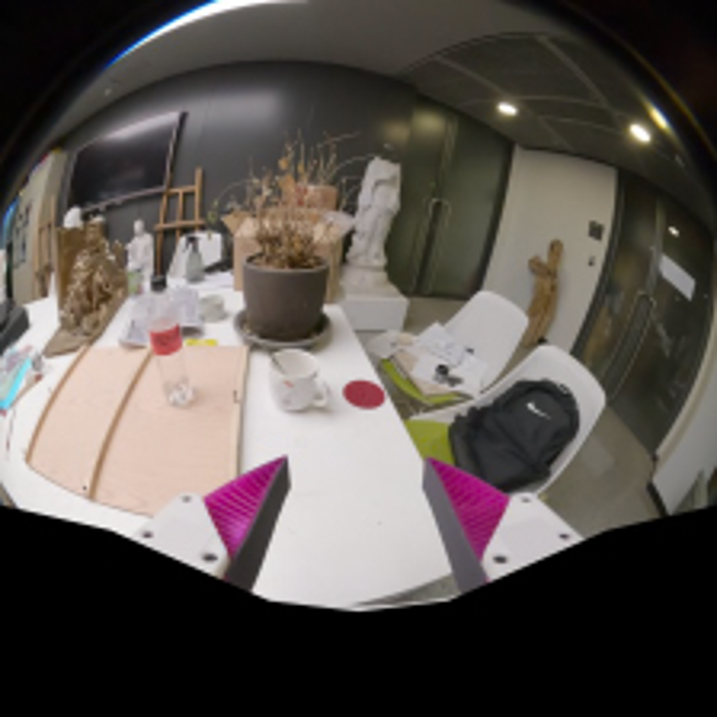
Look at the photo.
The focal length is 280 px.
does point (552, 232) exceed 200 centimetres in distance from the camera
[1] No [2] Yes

2

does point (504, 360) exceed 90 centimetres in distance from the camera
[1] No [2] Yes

2

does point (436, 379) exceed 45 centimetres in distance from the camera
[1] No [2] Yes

2

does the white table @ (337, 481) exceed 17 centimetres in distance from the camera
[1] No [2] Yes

2

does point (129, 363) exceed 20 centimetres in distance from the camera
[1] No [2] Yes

2

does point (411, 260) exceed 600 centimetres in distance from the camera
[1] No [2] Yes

1

